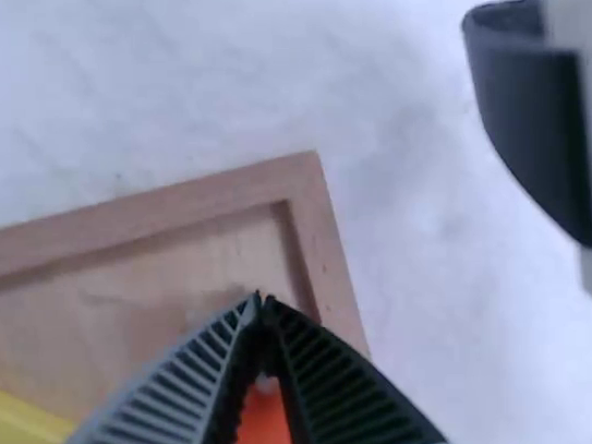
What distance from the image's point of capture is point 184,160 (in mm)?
116

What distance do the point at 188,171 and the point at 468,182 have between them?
0.071 m

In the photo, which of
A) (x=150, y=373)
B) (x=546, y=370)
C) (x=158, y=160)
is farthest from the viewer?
(x=546, y=370)

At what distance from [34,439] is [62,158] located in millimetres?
62

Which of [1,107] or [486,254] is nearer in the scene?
[1,107]

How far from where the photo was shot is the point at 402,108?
0.124m

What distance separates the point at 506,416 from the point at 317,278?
0.066m

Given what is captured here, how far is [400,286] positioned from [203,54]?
0.075 metres

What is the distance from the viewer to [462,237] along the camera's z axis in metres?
0.129

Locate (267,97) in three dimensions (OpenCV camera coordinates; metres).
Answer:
(-0.007, -0.030, 0.119)

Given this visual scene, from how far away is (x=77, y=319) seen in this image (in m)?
0.114

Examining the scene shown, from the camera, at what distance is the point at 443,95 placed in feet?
0.412

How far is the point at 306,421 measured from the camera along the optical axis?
0.284 ft

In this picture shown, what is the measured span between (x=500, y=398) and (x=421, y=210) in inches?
2.22

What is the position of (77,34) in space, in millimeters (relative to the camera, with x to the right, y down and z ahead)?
(-49, -42, 111)

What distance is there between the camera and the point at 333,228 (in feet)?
0.395

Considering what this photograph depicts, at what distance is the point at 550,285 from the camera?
5.28 inches

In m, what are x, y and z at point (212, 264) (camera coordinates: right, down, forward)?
(-0.020, 0.010, 0.118)

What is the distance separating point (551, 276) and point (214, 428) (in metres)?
0.098

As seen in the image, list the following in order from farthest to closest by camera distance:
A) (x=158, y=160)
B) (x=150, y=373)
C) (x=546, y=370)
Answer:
1. (x=546, y=370)
2. (x=158, y=160)
3. (x=150, y=373)

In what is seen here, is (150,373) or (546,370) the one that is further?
(546,370)

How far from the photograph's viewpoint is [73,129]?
4.41 inches
